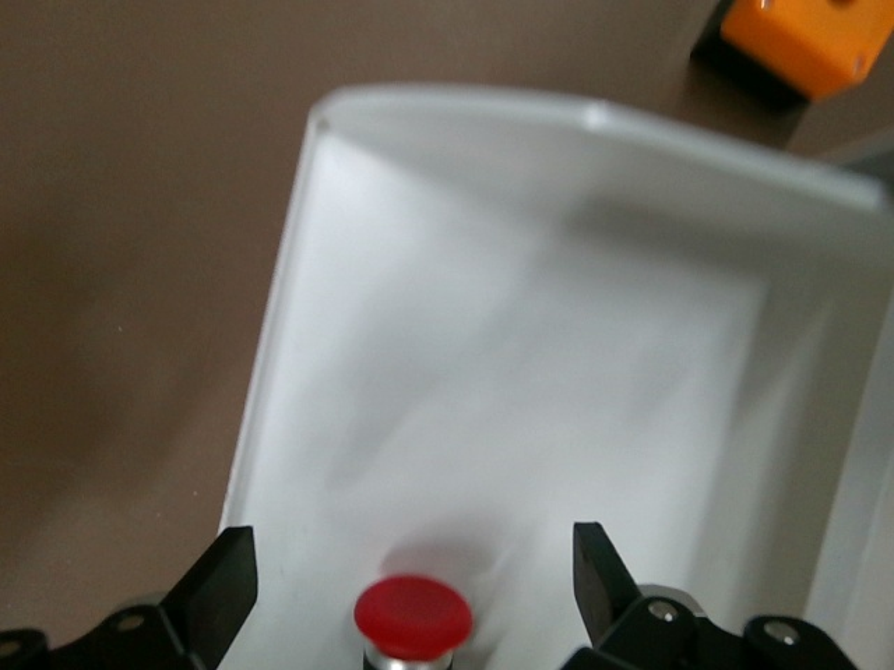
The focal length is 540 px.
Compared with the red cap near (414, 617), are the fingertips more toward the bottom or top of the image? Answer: top
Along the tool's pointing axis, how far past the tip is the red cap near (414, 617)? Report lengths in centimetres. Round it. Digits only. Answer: 4
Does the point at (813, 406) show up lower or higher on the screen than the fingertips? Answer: higher
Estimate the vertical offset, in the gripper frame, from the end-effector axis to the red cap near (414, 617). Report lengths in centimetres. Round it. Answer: down: 5
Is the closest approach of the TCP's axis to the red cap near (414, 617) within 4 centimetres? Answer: nope
